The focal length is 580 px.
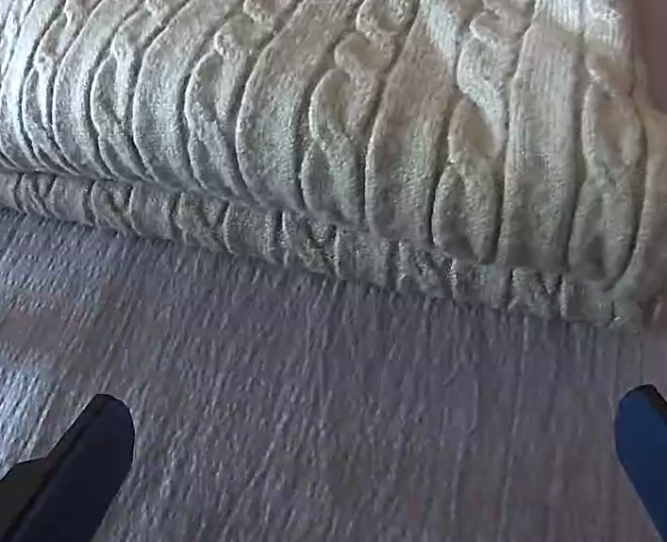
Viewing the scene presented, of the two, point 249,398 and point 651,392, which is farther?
point 249,398

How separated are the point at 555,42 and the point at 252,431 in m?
0.107

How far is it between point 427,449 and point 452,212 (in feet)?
0.160

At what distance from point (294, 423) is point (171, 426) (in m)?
0.027

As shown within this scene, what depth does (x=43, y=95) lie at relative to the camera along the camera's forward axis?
123 millimetres

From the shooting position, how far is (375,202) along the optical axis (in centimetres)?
11.1

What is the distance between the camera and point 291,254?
0.132 meters

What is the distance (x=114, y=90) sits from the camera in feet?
0.382

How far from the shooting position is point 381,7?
123 millimetres

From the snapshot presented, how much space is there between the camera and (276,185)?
114 millimetres

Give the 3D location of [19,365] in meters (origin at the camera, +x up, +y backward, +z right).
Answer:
(-0.025, -0.130, -0.079)

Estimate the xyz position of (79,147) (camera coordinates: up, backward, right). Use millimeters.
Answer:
(28, -125, -60)

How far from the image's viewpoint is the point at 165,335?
133 millimetres

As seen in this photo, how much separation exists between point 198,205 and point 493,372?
0.080 m

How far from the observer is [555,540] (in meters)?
0.102

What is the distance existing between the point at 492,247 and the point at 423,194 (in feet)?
0.058

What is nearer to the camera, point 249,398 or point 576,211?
point 576,211

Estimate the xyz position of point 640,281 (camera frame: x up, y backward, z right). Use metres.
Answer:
(-0.003, -0.109, 0.063)

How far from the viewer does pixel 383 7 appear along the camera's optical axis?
0.123 metres

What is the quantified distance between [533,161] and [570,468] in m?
0.064
